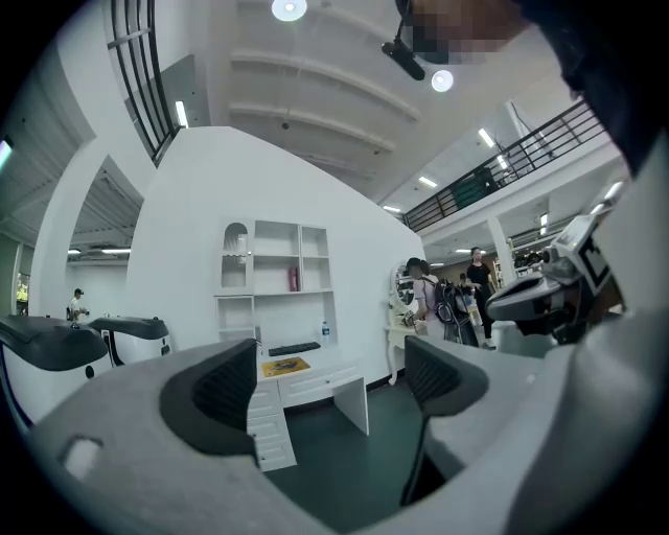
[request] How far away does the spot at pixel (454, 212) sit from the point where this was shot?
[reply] 139.3 inches
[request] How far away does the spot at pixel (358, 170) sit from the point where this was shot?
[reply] 200.3 inches
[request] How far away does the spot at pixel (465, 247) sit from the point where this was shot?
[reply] 203.1 inches
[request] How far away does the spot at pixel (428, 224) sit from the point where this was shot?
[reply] 172.3 inches
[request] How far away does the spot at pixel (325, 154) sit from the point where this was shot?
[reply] 175.8 inches
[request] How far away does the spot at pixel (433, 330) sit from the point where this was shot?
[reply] 53.1 inches
